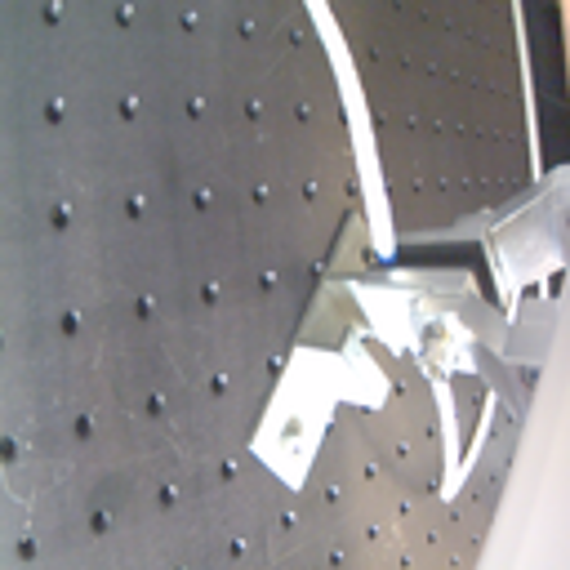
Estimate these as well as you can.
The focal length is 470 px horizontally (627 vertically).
Q: Estimate the camera's range to the grey bracket fixture at (327, 394). Reply in plain English.
A: 194 mm.
Q: What's the z-distance of pixel (340, 166) from the camera? Reply in plain English.
A: About 205 mm.
Q: Estimate depth: pixel (113, 256). Reply in plain English.
A: Somewhere near 144 mm.
Q: Find out if pixel (398, 77) is farther than 570 mm from the camera
A: No.
Q: How much further away from here is pixel (469, 411) than pixel (91, 109)? Reply in plain English.
A: Roughly 132 mm.
Q: Based on this photo, what's the distance between the grey bracket fixture at (327, 394) and pixel (131, 469)? Reply in plain English.
A: The distance is about 85 mm.
Q: What is the distance between pixel (33, 91) and pixel (469, 411), measured point to point? Reply in plain English.
A: Straight line: 263 mm.
